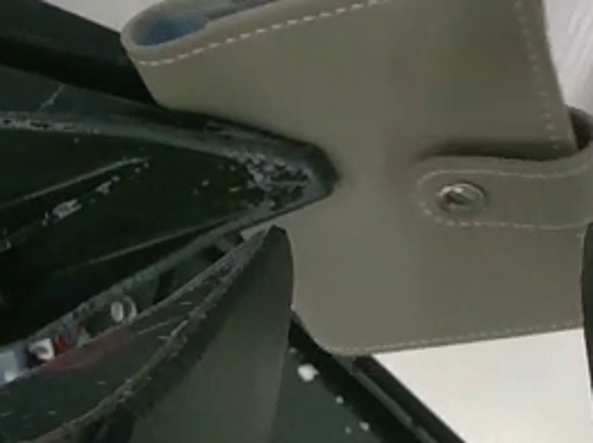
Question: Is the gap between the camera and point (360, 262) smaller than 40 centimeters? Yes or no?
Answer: Yes

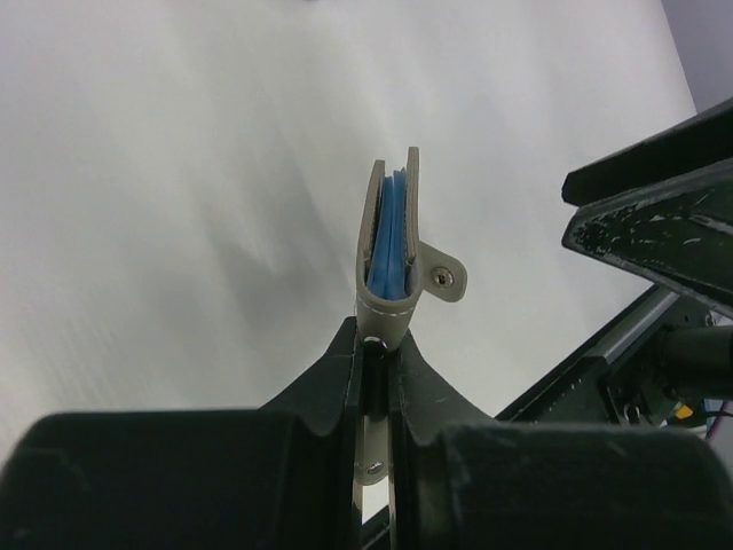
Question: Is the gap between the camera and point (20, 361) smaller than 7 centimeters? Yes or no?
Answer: No

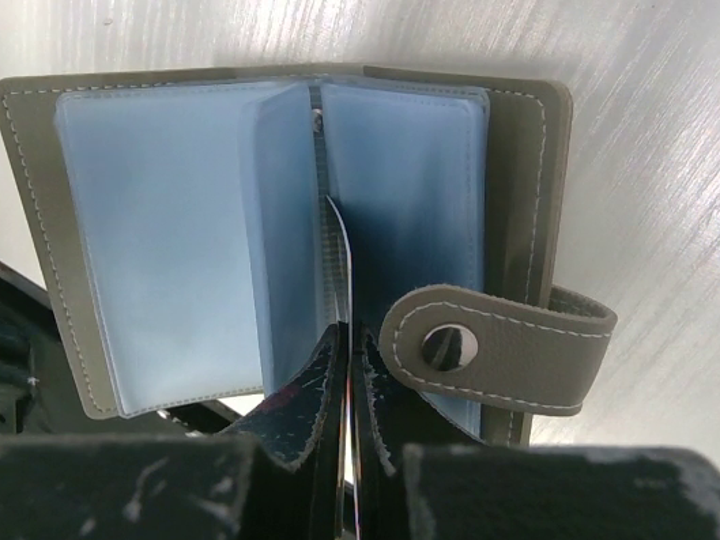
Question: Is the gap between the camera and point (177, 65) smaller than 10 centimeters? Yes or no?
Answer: No

